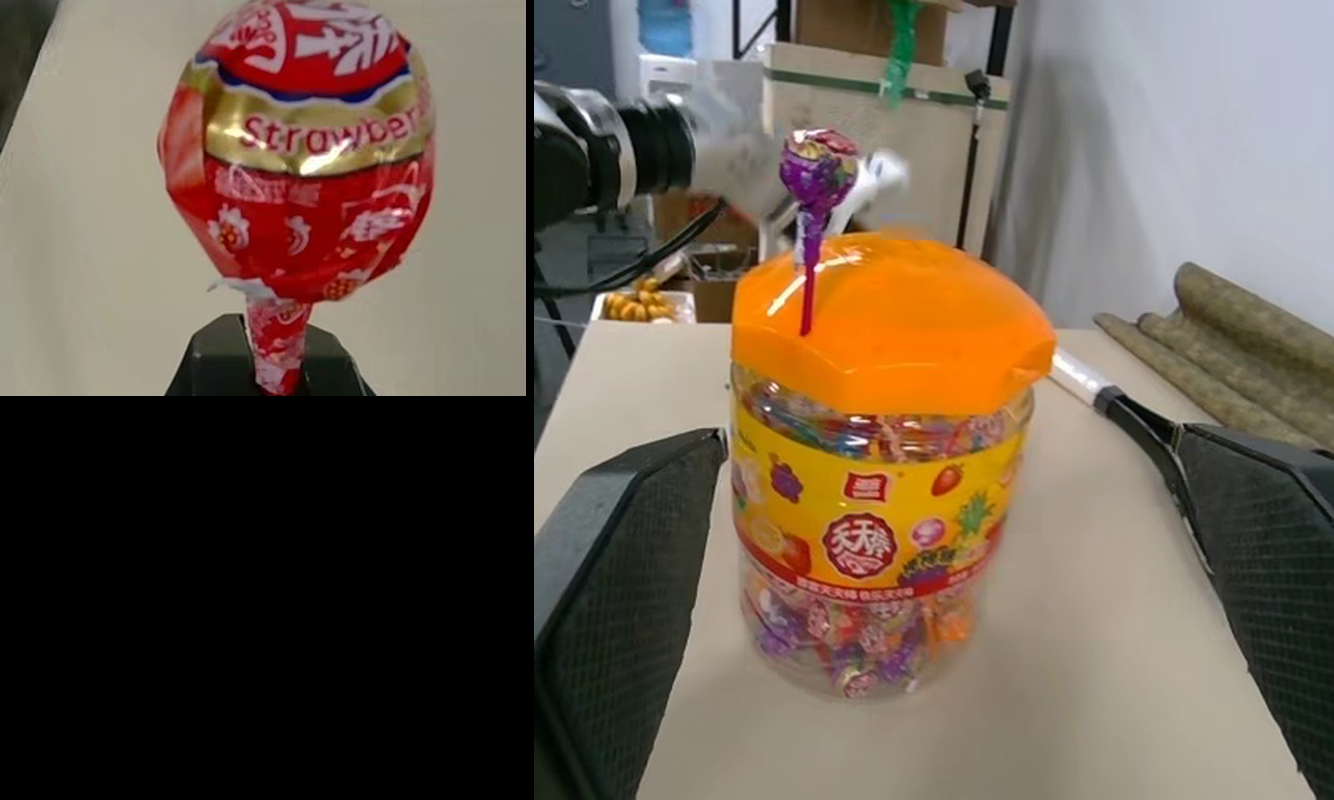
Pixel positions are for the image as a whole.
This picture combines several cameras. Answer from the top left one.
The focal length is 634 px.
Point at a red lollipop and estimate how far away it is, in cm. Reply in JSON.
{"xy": [300, 138], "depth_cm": 6.1}
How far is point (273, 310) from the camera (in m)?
0.07
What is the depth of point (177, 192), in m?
0.07
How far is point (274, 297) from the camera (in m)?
0.07
